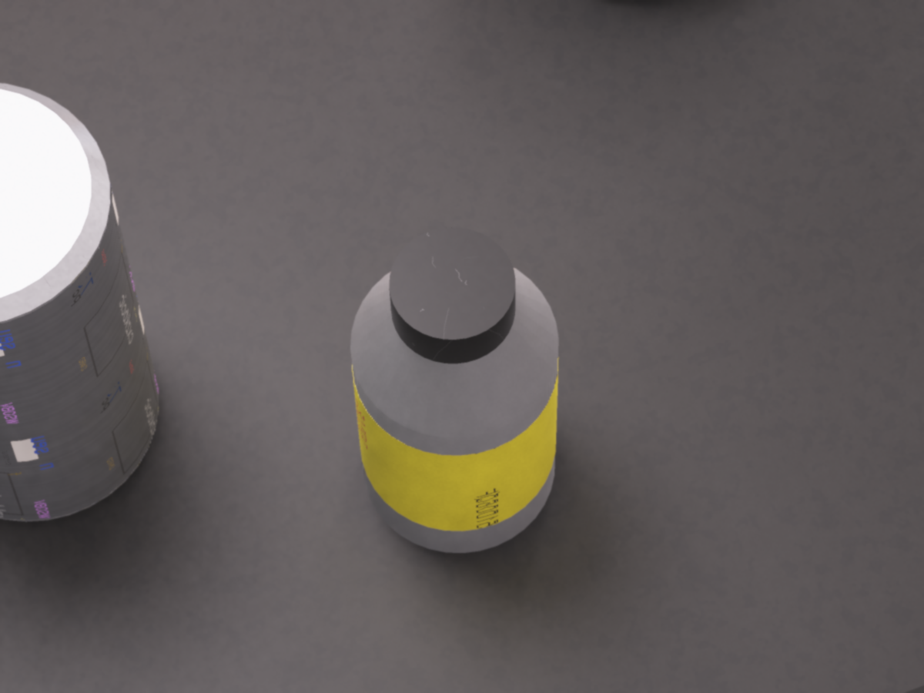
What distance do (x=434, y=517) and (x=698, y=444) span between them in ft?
0.26

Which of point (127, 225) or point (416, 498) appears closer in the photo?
point (416, 498)

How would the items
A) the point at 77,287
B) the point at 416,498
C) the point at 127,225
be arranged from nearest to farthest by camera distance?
1. the point at 77,287
2. the point at 416,498
3. the point at 127,225

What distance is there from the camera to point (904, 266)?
85.7cm

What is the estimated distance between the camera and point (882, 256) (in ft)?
2.82

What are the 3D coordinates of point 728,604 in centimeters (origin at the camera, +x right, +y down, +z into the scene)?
(7.0, 6.7, 81.4)

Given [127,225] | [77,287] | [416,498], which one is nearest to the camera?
[77,287]

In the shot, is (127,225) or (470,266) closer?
(470,266)

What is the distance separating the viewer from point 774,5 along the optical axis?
0.90 m

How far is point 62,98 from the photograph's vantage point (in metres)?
0.89

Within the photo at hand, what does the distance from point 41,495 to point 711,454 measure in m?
0.18

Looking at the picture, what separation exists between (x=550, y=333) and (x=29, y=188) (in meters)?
0.13

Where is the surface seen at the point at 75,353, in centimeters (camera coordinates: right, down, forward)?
(-9.3, 0.2, 75.2)

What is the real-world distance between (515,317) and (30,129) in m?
0.12

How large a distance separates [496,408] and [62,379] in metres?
0.11

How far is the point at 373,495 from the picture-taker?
820 millimetres

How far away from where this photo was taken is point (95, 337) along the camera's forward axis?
75.6 centimetres

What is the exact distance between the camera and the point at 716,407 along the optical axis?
2.753 ft

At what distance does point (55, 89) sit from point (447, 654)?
205mm

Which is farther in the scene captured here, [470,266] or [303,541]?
[303,541]

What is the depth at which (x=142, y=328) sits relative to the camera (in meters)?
0.80

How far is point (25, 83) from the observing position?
0.89 metres

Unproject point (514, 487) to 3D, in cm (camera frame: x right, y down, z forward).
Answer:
(1.3, 3.6, 79.5)
